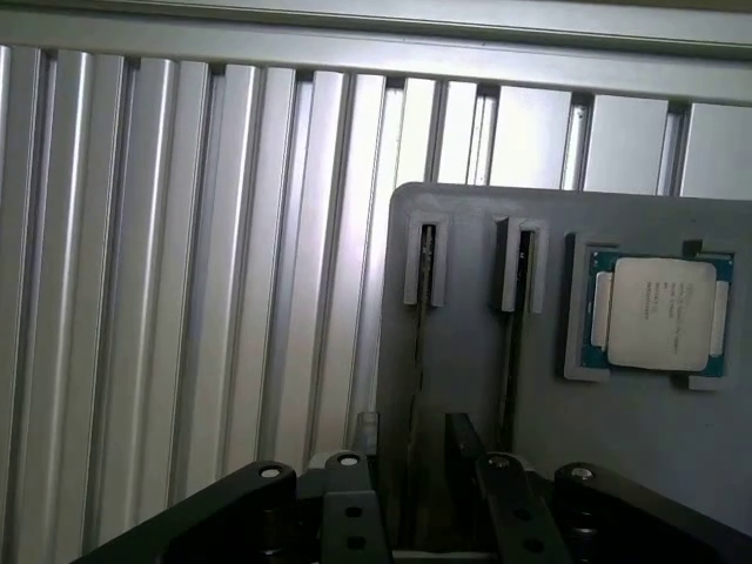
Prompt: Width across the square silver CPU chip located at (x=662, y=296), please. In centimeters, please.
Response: 3.7 cm

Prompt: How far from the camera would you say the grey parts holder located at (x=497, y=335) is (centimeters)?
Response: 18.9 cm

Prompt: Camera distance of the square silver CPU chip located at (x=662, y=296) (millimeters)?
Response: 173 mm

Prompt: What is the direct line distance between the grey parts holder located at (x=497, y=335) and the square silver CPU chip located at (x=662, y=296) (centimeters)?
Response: 6.3 cm

